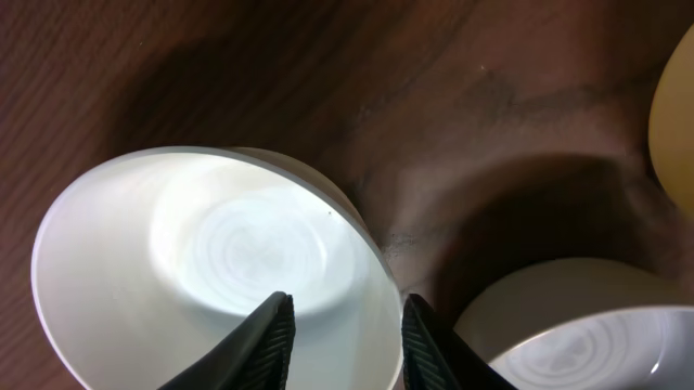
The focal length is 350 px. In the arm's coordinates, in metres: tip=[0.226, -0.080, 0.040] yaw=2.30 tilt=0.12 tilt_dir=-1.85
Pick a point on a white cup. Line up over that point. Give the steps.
White cup: pixel (189, 229)
Where the gripper would land: (351, 244)
Offset right in the image ≈ -0.067 m
Offset up in the image ≈ 0.003 m
Image right, in the arm's axes = (cos(yaw), sin(yaw)) = (cos(2.30), sin(2.30)) = (-0.666, 0.746)
Image up, in the arm's axes = (-sin(yaw), cos(yaw)) = (-0.746, -0.666)
Move = offset right × image right + offset up × image up = -0.067 × (-0.666, 0.746) + 0.003 × (-0.746, -0.666) = (0.042, -0.052) m
Goal = tip + move = (0.226, -0.080) + (0.042, -0.052) = (0.268, -0.132) m
Distance to move = √(0.042² + (-0.052)²) = 0.067 m
Already lined up (within 0.02 m)? 0.067 ≥ 0.02, so no
